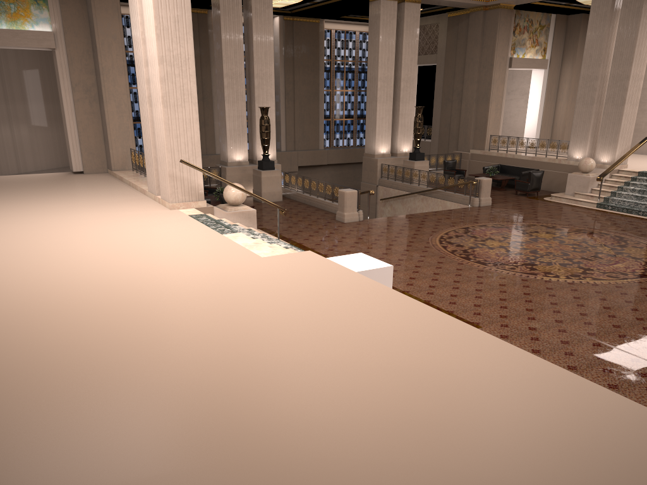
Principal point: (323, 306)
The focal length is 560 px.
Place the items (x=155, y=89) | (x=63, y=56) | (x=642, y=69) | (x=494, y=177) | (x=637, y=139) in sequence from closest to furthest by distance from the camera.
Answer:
(x=155, y=89), (x=63, y=56), (x=642, y=69), (x=494, y=177), (x=637, y=139)

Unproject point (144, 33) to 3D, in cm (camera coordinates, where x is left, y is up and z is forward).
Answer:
(346, 527, 1075)

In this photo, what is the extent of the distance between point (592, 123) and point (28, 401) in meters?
19.0

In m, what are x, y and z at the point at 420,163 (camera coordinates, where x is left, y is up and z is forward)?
(-3.46, 5.11, 19.85)

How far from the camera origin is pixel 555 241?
1281 cm

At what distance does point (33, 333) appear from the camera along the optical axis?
17.2 ft

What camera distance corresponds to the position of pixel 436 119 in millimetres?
24499

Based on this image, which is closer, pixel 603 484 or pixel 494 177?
pixel 603 484

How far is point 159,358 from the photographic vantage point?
477 centimetres

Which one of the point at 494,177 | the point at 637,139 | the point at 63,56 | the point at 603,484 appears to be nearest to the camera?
the point at 603,484

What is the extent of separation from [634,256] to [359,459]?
10.5m

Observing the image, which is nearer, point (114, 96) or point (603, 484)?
point (603, 484)

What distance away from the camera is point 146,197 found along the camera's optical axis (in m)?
12.4

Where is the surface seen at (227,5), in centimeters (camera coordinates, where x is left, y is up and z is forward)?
(283, 890, 1646)

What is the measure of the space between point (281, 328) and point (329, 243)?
23.9 ft

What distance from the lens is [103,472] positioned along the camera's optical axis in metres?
3.32

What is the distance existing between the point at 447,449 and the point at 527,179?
17.5m

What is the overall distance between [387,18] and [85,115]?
35.0 ft

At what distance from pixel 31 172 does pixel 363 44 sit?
16.2 metres

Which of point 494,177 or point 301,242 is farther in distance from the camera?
point 494,177

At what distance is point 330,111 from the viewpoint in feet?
89.6

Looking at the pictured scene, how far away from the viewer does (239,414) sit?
3937 millimetres

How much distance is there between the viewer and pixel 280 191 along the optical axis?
1740cm
